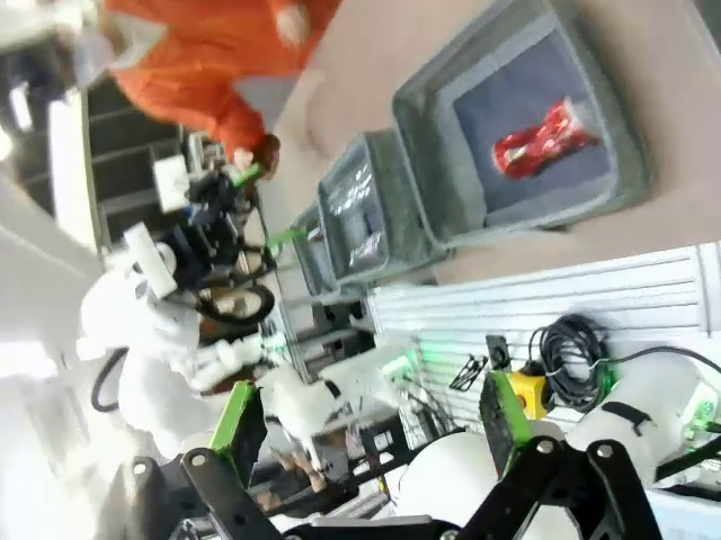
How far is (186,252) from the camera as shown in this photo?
0.439 metres

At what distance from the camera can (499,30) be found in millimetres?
370

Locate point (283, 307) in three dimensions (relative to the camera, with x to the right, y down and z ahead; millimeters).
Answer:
(-478, 179, 2478)

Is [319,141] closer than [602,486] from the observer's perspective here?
No

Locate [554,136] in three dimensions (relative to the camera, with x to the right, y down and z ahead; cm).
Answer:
(18.7, -13.7, 34.9)

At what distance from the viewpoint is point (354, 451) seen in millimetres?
2858

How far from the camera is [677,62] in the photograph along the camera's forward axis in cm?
24.5

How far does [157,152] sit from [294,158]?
5330 millimetres

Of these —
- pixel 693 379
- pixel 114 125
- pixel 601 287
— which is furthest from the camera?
pixel 114 125

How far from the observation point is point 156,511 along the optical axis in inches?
3.14

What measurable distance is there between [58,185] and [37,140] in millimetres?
821

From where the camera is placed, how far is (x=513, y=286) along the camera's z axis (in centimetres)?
71.1

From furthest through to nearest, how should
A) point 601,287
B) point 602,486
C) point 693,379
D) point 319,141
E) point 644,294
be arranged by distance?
1. point 319,141
2. point 601,287
3. point 644,294
4. point 693,379
5. point 602,486

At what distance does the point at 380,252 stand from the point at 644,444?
0.531 meters

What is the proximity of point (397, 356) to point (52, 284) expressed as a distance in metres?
3.485

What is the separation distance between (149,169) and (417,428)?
5.780m

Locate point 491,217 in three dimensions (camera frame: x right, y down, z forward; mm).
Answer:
(171, -80, 512)

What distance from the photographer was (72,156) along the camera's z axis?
4.749m

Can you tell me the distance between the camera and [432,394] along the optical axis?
3.481ft

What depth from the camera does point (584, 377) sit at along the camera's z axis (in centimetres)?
58.9

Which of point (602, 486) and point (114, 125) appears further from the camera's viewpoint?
point (114, 125)

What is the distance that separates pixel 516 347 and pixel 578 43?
1.906 feet

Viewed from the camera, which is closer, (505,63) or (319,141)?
(505,63)
